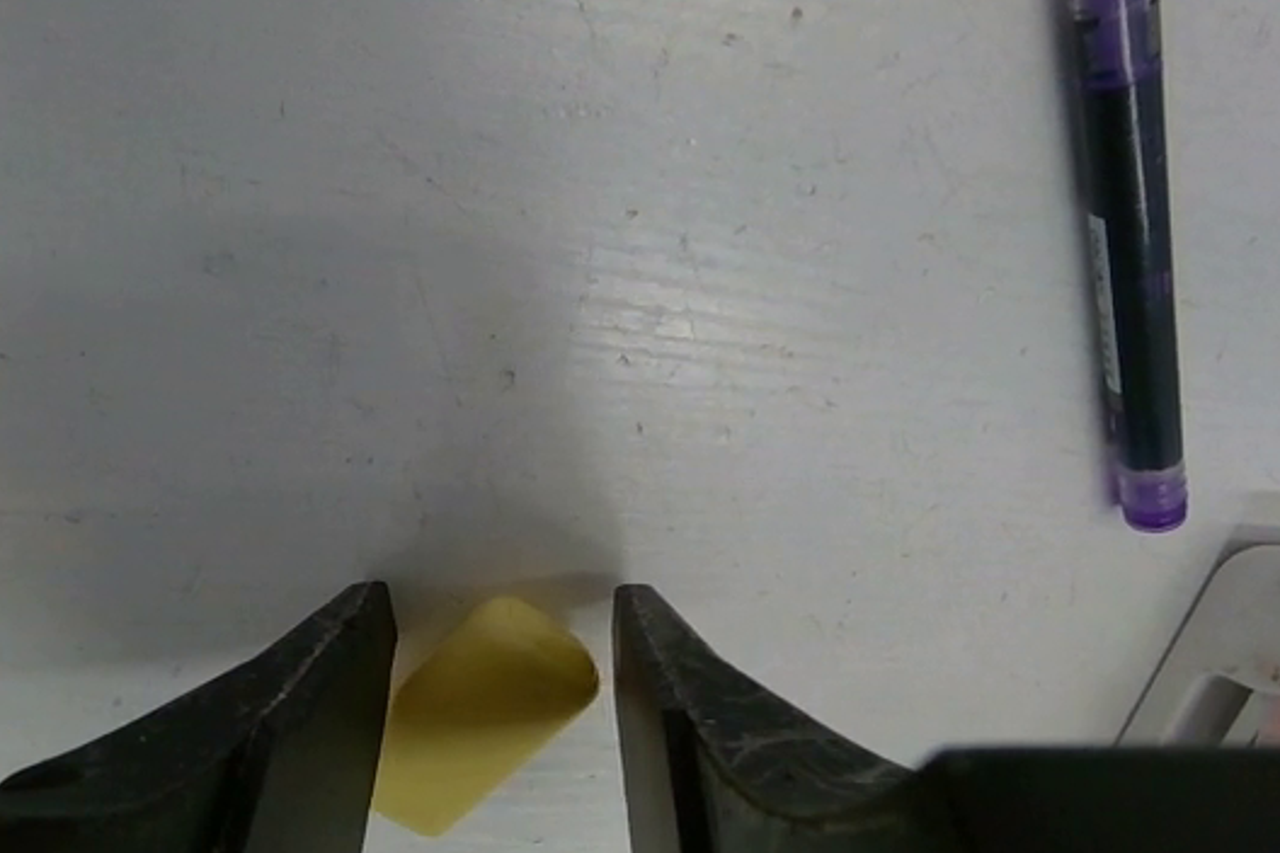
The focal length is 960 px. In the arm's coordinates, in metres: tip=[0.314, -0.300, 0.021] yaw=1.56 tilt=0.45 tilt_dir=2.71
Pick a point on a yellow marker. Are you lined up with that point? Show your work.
Yellow marker: at (510, 674)
Going straight down, the gripper lands at: (498, 602)
Error right in the picture ≈ 0.000 m
Error up in the picture ≈ -0.008 m
Picture right, in the arm's axes = (cos(yaw), sin(yaw)) = (cos(1.56), sin(1.56)) = (0.011, 1.000)
Picture up, in the arm's axes = (-sin(yaw), cos(yaw)) = (-1.000, 0.011)
Move = error right × picture right + error up × picture up = 0.000 × (0.011, 1.000) + (-0.008) × (-1.000, 0.011) = (0.008, 0.000) m
Target = tip + move = (0.314, -0.300) + (0.008, 0.000) = (0.322, -0.300) m
Distance to move = √(0.008² + 0.000²) = 0.008 m
Lined up (within 0.02 m)? 0.008 < 0.02, so yes
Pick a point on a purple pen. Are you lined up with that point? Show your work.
Purple pen: at (1123, 304)
Going straight down, the gripper lands at: (498, 602)
Error right in the picture ≈ 0.092 m
Error up in the picture ≈ 0.045 m
Picture right, in the arm's axes = (cos(yaw), sin(yaw)) = (cos(1.56), sin(1.56)) = (0.011, 1.000)
Picture up, in the arm's axes = (-sin(yaw), cos(yaw)) = (-1.000, 0.011)
Move = error right × picture right + error up × picture up = 0.092 × (0.011, 1.000) + 0.045 × (-1.000, 0.011) = (-0.044, 0.092) m
Target = tip + move = (0.314, -0.300) + (-0.044, 0.092) = (0.270, -0.208) m
Distance to move = √((-0.044)² + 0.092²) = 0.102 m
Lined up (within 0.02 m)? 0.102 ≥ 0.02, so no
